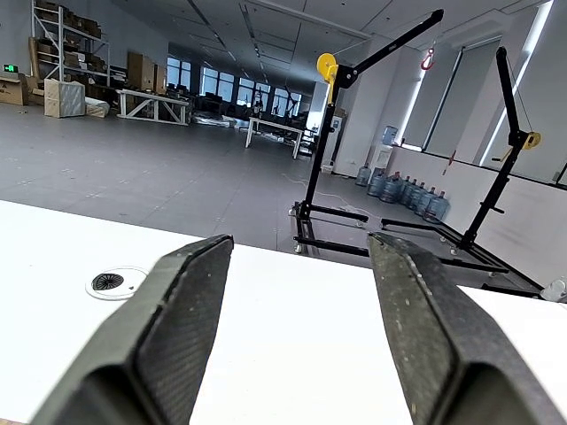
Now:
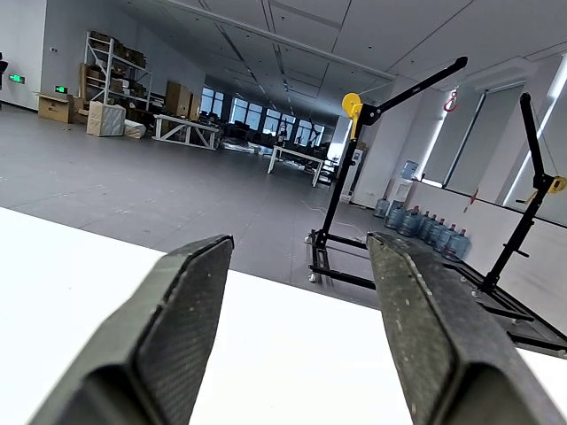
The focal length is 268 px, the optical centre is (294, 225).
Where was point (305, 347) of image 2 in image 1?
[286, 308]
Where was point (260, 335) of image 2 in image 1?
[240, 300]
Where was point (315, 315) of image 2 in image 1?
[297, 278]
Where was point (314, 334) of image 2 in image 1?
[295, 295]
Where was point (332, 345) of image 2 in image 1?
[314, 305]
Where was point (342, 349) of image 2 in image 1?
[324, 307]
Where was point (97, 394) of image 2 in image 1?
on the gripper
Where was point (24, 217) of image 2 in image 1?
out of view
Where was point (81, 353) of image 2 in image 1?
on the gripper
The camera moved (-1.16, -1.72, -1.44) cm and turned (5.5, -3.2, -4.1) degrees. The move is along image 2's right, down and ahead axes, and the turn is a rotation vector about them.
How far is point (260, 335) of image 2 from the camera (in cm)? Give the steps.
Same point in image 1: (240, 300)
Lens distortion: small
Without the rotation = (240, 300) rotated by (-5.5, 3.2, 4.1) degrees = (248, 324)
Parallax in x = 248 - 260 = -12 px
Pixels from centre = 248 - 294 = -46 px
Depth = (focal length * move right - pixels from centre * move ahead) / parallax = (268 * (-1.16) - (-46) * (-1.44)) / (-12) = (-310.88 - 66.24) / (-12) = -377.12 / (-12) = 31.4 cm
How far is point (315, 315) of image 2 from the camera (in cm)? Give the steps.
Same point in image 1: (297, 278)
Lens distortion: small
Without the rotation = (297, 278) rotated by (-5.5, 3.2, 4.1) degrees = (307, 306)
Parallax in y = 306 - 315 = -9 px, too small to triangulate
Estimated depth ≈ 37.2 cm
